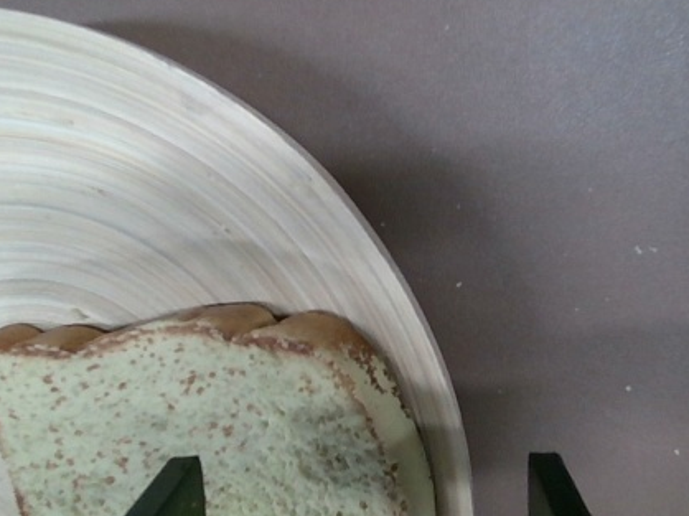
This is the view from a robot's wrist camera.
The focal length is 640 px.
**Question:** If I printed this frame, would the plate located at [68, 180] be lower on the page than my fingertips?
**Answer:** no

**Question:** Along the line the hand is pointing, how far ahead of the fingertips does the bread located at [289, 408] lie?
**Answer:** 13 mm

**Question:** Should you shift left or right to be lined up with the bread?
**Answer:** left

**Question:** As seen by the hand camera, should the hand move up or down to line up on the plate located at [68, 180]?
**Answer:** up

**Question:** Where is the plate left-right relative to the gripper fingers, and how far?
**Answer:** left by 98 mm

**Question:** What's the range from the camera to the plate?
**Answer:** 203 mm

